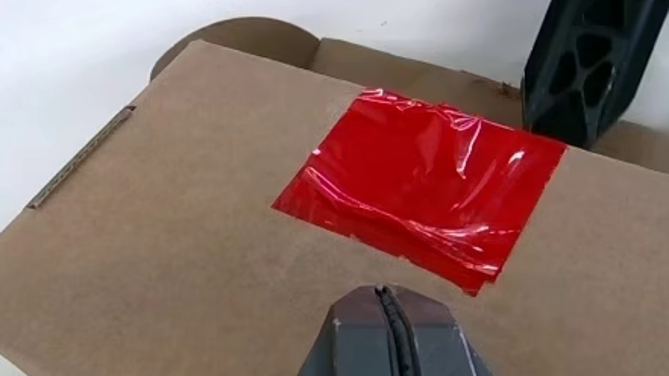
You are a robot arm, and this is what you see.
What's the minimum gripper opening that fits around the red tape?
4.6 centimetres
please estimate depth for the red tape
12.0 centimetres
